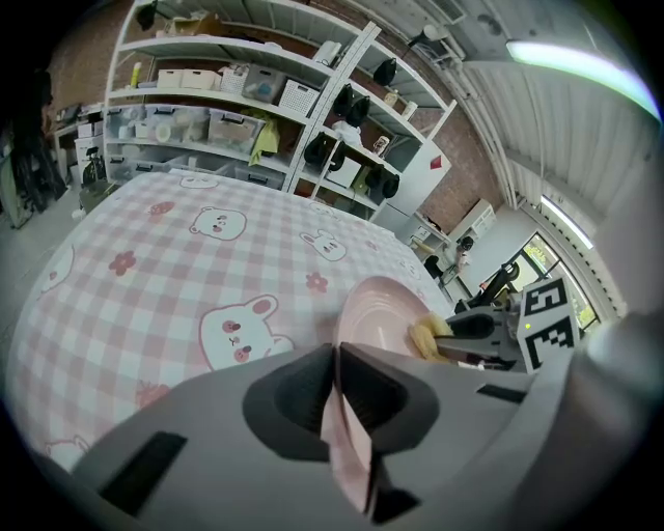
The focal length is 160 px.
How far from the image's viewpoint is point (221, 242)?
18.1 centimetres

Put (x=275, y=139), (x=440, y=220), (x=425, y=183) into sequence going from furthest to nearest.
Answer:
(x=440, y=220), (x=425, y=183), (x=275, y=139)

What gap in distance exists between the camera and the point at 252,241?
209 millimetres

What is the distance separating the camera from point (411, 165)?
52.23 inches

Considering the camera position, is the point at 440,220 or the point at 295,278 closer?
the point at 295,278

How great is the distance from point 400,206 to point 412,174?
395 mm

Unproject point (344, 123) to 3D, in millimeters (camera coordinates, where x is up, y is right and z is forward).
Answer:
(1149, 111, 1002)

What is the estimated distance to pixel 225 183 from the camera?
278mm

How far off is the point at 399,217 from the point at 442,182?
1332mm

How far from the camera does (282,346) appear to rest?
136 millimetres

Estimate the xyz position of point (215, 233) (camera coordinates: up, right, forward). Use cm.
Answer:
(4.4, -15.9, 18.4)

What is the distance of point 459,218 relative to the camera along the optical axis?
2765 millimetres

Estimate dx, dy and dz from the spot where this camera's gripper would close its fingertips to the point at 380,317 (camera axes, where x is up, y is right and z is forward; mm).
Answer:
(-15, 56, 84)

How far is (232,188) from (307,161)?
1.114 metres

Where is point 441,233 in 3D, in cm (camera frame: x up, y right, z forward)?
(53.2, 182.0, 224.4)

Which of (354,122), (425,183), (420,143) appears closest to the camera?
(354,122)

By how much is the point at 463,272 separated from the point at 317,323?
468.4 cm

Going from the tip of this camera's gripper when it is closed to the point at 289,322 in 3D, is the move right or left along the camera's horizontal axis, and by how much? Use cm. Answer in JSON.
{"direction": "left", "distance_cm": 5.2}

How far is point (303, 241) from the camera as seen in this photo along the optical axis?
0.265 meters

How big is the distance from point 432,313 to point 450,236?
12.488 feet

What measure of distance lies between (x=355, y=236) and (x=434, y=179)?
72.02 inches

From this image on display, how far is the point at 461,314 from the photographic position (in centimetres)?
20.6

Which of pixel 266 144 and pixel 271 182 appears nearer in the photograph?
pixel 266 144

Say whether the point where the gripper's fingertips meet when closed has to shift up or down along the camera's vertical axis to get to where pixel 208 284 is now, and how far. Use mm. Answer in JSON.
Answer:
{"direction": "up", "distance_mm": 34}

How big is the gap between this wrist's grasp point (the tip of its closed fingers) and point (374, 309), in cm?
9.5

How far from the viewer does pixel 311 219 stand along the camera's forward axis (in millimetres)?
333

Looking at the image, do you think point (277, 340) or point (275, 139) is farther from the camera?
point (275, 139)
